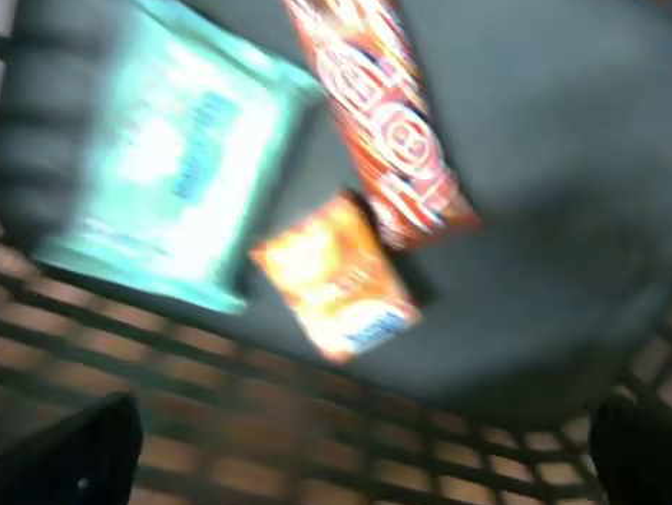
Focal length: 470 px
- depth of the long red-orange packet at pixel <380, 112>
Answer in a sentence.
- The range from the camera to the long red-orange packet at pixel <380, 112> is 214 millimetres.
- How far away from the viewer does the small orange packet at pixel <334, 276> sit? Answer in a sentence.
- The distance between the lens and the small orange packet at pixel <334, 276> is 230 millimetres.
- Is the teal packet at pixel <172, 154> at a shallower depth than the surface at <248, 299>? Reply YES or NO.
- YES
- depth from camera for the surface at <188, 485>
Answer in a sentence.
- The surface at <188, 485> appears at a camera distance of 179 millimetres.
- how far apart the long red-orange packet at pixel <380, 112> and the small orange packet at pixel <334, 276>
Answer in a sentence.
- The direct distance between the long red-orange packet at pixel <380, 112> and the small orange packet at pixel <334, 276> works out to 80 millimetres.
